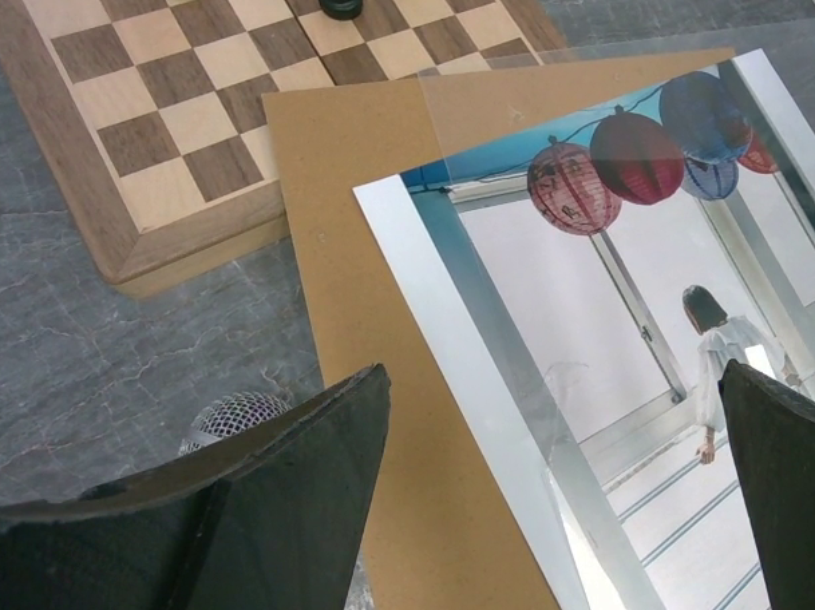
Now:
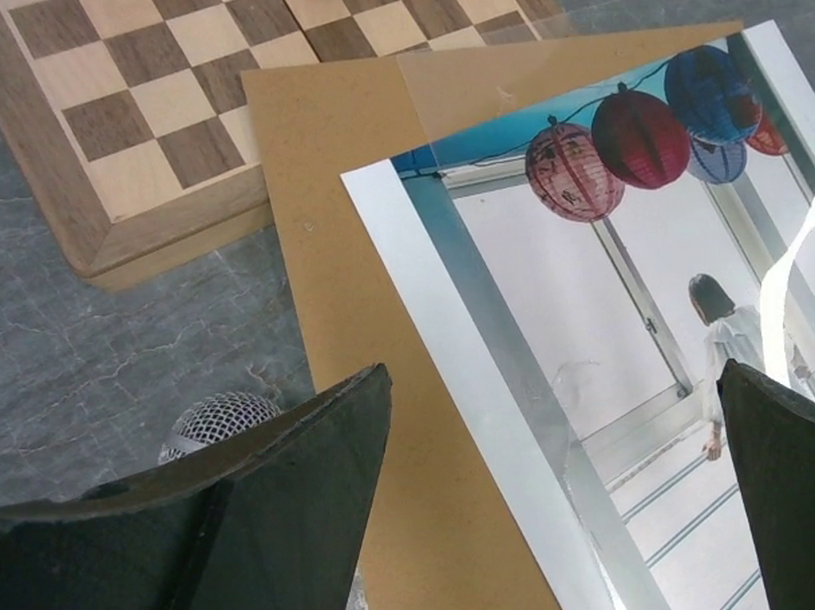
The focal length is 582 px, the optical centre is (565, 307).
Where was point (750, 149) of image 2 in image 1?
[741, 167]
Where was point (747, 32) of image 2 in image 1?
[737, 59]
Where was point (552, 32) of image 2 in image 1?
[553, 58]
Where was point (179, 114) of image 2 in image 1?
[204, 133]
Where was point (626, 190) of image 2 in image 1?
[623, 205]
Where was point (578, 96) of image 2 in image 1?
[578, 118]
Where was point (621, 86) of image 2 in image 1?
[618, 108]
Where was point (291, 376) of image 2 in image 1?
[302, 379]
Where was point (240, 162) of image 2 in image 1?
[259, 178]
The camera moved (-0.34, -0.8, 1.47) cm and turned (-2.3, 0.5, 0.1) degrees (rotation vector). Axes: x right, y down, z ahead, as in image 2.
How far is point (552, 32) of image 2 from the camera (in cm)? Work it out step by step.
Match in image 1: (553, 58)
Lens distortion: small
Corrected for the turn = (553, 58) rotated by (2.3, -0.5, -0.1) degrees = (547, 30)
Shift in x = 547 - 552 = -5 px, too small to triangulate
Estimated depth: about 34.7 cm
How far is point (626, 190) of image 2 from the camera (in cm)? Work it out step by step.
Match in image 1: (623, 205)
Lens distortion: small
Corrected for the turn = (623, 205) rotated by (2.3, -0.5, -0.1) degrees = (618, 181)
Shift in y = 181 - 190 = -9 px, too small to triangulate
Estimated depth: about 33.0 cm
